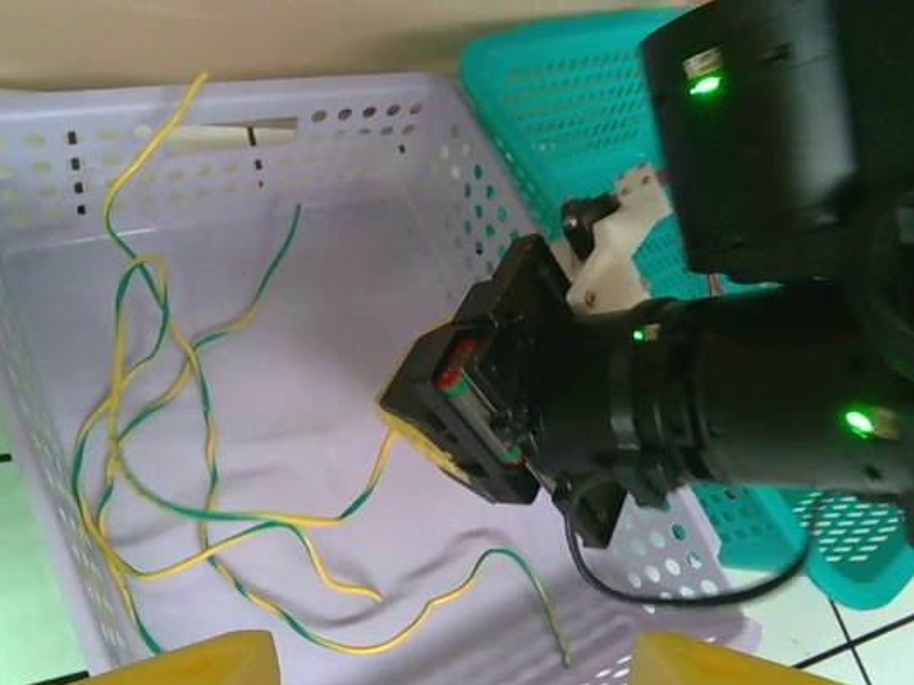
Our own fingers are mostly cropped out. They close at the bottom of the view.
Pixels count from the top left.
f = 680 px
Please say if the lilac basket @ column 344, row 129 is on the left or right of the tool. left
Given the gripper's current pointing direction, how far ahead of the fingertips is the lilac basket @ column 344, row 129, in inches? about 13.1 inches
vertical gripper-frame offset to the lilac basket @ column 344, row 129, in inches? 1.9 inches up
